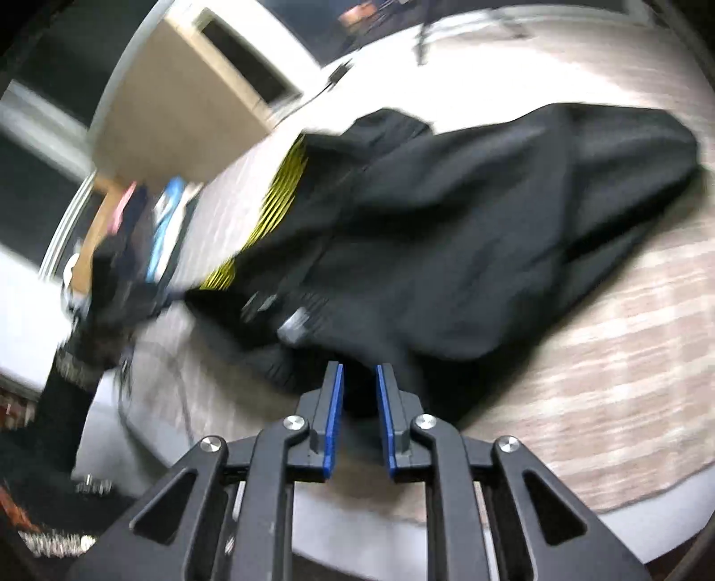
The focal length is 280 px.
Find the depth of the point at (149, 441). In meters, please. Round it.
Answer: In camera coordinates, the point at (149, 441) has a depth of 0.37 m.
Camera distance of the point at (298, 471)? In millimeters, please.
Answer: Looking through the camera, the point at (298, 471) is about 63 mm away.
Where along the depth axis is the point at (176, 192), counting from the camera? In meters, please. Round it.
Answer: Along the camera's viewing axis, the point at (176, 192) is 0.55 m out.
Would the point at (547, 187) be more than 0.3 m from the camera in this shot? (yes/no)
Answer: No
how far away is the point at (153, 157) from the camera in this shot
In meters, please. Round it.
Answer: The estimated depth of the point at (153, 157) from the camera is 0.56 m.
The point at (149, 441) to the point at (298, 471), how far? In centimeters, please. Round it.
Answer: Taking depth into account, the point at (149, 441) and the point at (298, 471) are 55 cm apart.
